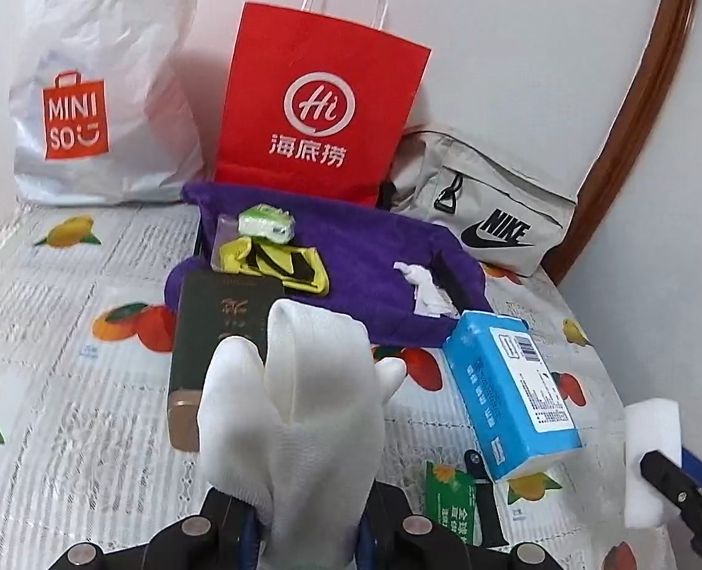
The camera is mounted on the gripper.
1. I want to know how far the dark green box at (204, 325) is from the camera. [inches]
9.2
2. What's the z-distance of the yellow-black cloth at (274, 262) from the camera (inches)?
14.9
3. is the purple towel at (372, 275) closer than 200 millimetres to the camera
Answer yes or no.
No.
